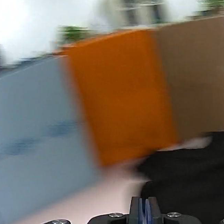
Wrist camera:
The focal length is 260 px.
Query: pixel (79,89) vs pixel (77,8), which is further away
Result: pixel (77,8)
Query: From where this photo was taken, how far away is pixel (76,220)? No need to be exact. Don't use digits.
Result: four hundred sixty-seven millimetres
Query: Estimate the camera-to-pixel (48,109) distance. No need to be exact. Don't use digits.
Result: four hundred ninety-eight millimetres
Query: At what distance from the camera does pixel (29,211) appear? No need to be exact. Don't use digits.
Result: five hundred twenty-one millimetres
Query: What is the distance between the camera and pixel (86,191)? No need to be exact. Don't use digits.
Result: five hundred sixty-four millimetres
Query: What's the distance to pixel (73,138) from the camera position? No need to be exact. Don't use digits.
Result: five hundred thirty-four millimetres
